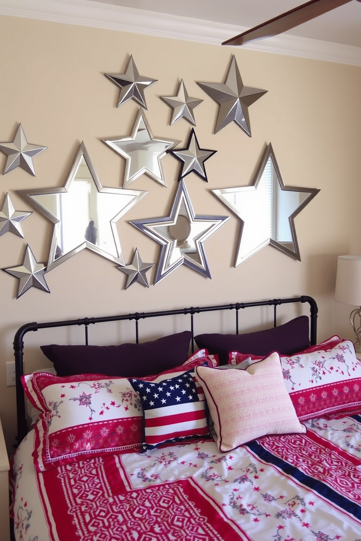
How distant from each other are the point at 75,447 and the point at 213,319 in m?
1.12

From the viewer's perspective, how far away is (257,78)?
2666 mm

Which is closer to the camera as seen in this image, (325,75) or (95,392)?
(95,392)

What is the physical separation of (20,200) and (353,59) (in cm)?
217

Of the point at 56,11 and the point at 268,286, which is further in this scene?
the point at 268,286

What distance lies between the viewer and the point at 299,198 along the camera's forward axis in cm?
282

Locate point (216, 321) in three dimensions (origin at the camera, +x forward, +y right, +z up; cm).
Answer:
(269, 20, -29)

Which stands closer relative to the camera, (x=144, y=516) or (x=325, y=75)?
(x=144, y=516)

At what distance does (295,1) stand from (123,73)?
2.95ft

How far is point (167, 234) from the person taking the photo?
2.51m

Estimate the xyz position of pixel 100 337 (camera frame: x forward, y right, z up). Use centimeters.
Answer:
(243, -41, -35)

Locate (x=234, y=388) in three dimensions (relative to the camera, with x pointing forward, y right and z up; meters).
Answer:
(1.97, 0.22, -0.50)

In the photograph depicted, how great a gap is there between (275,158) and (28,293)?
5.14ft

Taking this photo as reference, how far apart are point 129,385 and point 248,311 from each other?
98 cm

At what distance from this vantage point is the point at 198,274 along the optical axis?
2.62m

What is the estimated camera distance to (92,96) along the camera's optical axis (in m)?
2.31

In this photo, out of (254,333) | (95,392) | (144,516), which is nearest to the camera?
(144,516)

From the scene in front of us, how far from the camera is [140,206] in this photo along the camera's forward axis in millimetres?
2443

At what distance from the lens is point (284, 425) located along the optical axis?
6.51 ft

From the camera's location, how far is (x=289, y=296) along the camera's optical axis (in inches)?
113

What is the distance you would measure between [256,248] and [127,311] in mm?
840

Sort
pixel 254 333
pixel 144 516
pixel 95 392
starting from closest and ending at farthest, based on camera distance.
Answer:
pixel 144 516, pixel 95 392, pixel 254 333

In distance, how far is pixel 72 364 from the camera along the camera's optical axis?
217 cm
